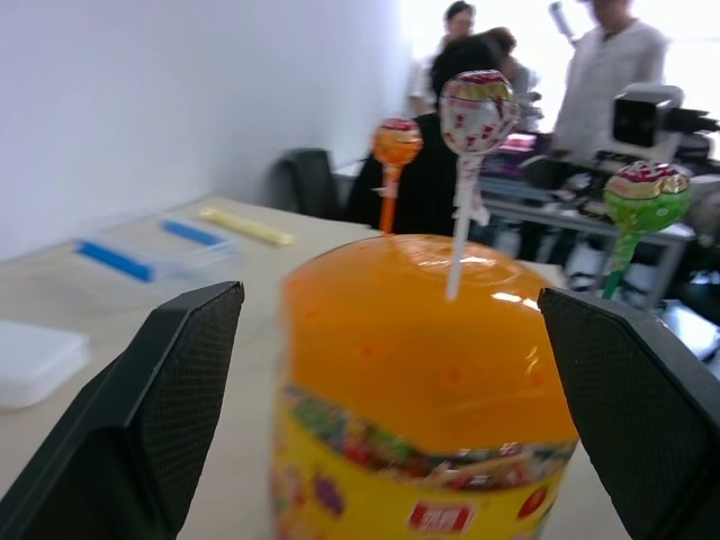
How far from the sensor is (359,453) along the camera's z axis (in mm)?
145

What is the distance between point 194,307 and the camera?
7.6 cm

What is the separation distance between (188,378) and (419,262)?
0.11 meters

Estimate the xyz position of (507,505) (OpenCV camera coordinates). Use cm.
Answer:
(4.9, 7.9, 14.8)

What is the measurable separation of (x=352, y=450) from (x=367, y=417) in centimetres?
1.4

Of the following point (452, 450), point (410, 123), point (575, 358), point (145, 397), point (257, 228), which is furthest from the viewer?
point (257, 228)

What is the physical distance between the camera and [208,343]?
80 mm

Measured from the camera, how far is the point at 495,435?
135 mm

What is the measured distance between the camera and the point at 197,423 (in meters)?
0.07

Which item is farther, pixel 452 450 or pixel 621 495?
pixel 452 450

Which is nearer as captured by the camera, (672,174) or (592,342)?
(592,342)

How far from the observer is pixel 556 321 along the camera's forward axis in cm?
9.4

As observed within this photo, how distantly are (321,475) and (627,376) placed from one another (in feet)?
0.39

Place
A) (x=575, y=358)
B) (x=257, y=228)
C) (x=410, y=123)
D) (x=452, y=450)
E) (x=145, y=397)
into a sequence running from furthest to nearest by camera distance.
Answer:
1. (x=257, y=228)
2. (x=410, y=123)
3. (x=452, y=450)
4. (x=575, y=358)
5. (x=145, y=397)

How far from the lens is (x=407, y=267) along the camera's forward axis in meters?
0.17

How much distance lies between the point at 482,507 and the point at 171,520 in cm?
11.1

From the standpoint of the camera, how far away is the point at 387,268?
167 millimetres

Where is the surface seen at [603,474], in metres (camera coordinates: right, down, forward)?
(0.042, 0.035, 0.077)

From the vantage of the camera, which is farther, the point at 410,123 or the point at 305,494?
the point at 410,123

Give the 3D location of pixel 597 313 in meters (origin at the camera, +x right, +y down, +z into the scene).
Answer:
(0.042, 0.007, 0.078)

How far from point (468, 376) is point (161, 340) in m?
0.09

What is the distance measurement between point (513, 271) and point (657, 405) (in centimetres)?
11.1

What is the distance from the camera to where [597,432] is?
7.8 cm
